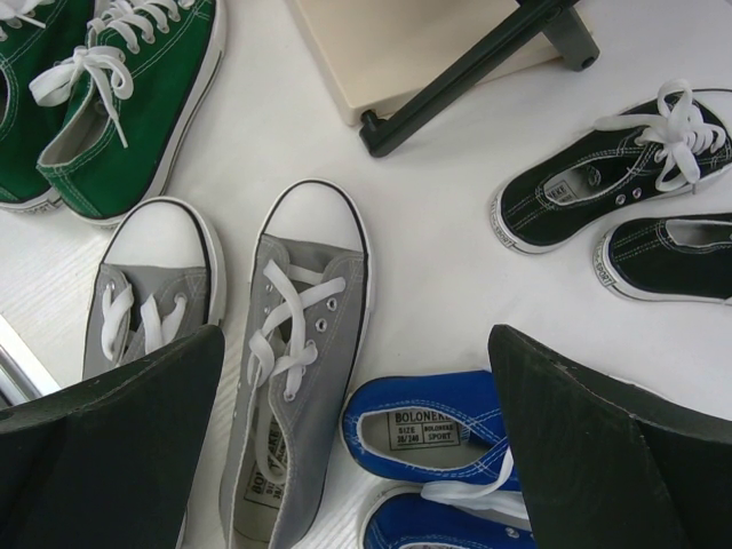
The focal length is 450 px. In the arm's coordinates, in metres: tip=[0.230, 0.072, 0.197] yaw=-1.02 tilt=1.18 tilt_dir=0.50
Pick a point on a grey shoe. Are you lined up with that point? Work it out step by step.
Grey shoe: pixel (311, 277)
Where the gripper would land, going straight down: (333, 376)
Offset right in the image ≈ -0.016 m
Offset up in the image ≈ 0.063 m
Image right, in the arm's axes = (cos(yaw), sin(yaw)) = (cos(-1.02), sin(-1.02)) = (0.523, -0.852)
Image up, in the arm's axes = (-sin(yaw), cos(yaw)) = (0.852, 0.523)
Move = offset right × image right + offset up × image up = -0.016 × (0.523, -0.852) + 0.063 × (0.852, 0.523) = (0.045, 0.047) m
New position = tip + move = (0.230, 0.072) + (0.045, 0.047) = (0.275, 0.119) m
Length of the move = √(0.045² + 0.047²) = 0.065 m
Lined up (within 0.02 m)? 0.065 ≥ 0.02, so no
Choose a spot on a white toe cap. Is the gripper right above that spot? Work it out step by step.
White toe cap: pixel (313, 212)
Where the gripper would land, going straight down: (333, 376)
Offset right in the image ≈ -0.017 m
Offset up in the image ≈ 0.112 m
Image right, in the arm's axes = (cos(yaw), sin(yaw)) = (cos(-1.02), sin(-1.02)) = (0.523, -0.852)
Image up, in the arm's axes = (-sin(yaw), cos(yaw)) = (0.852, 0.523)
Move = offset right × image right + offset up × image up = -0.017 × (0.523, -0.852) + 0.112 × (0.852, 0.523) = (0.087, 0.073) m
New position = tip + move = (0.230, 0.072) + (0.087, 0.073) = (0.317, 0.145) m
Length of the move = √(0.087² + 0.073²) = 0.114 m
Lined up (within 0.02 m)? 0.114 ≥ 0.02, so no
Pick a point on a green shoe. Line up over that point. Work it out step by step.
Green shoe: pixel (156, 65)
Where the gripper would land, going straight down: (333, 376)
Offset right in the image ≈ -0.136 m
Offset up in the image ≈ 0.222 m
Image right, in the arm's axes = (cos(yaw), sin(yaw)) = (cos(-1.02), sin(-1.02)) = (0.523, -0.852)
Image up, in the arm's axes = (-sin(yaw), cos(yaw)) = (0.852, 0.523)
Move = offset right × image right + offset up × image up = -0.136 × (0.523, -0.852) + 0.222 × (0.852, 0.523) = (0.118, 0.232) m
New position = tip + move = (0.230, 0.072) + (0.118, 0.232) = (0.348, 0.304) m
Length of the move = √(0.118² + 0.232²) = 0.260 m
Lined up to begin with (within 0.02 m)? 0.260 ≥ 0.02, so no
